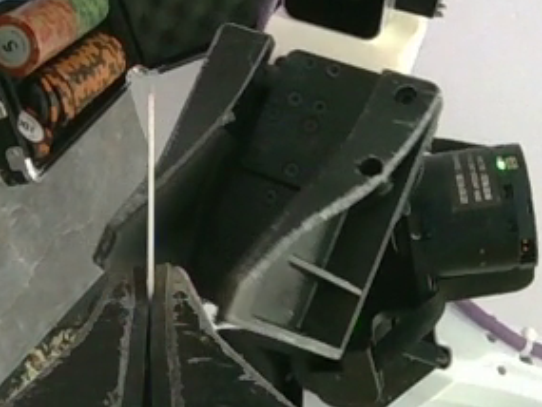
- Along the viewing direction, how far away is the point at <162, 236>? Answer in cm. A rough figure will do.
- Roughly 26 cm from the viewpoint.
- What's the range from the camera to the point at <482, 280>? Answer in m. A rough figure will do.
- That's 0.38 m.
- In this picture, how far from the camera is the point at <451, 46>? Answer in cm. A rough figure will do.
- 73 cm or so.
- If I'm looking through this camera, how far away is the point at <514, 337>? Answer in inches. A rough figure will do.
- 18 in.
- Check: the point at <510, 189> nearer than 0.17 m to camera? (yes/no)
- No
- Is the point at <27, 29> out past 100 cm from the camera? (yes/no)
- No
